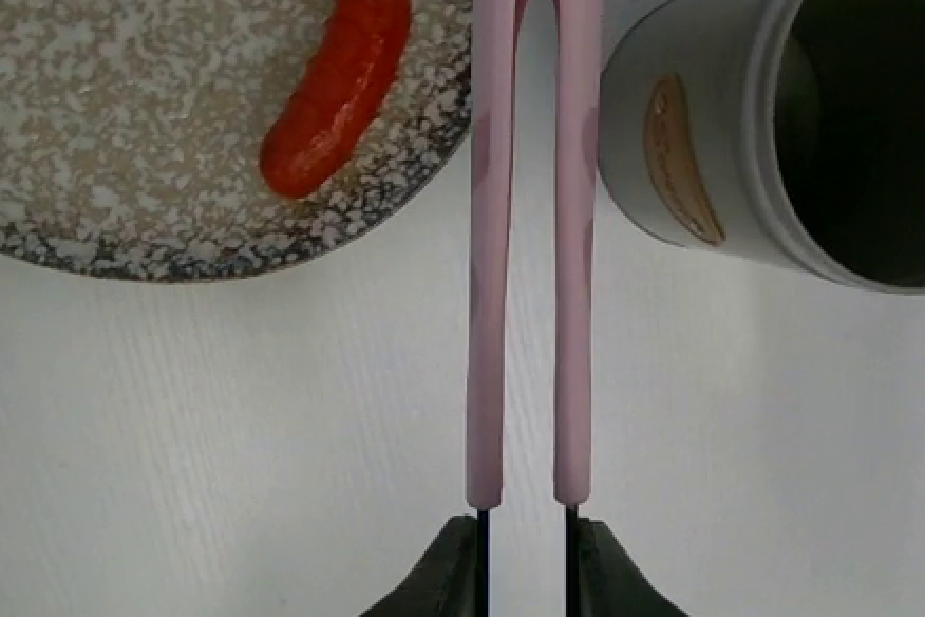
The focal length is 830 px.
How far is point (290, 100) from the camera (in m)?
0.30
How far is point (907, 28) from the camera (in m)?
0.28
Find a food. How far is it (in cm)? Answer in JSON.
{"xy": [332, 108], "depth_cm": 29.3}
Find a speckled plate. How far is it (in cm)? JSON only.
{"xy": [83, 72], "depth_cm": 29.4}
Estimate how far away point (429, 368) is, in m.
0.36
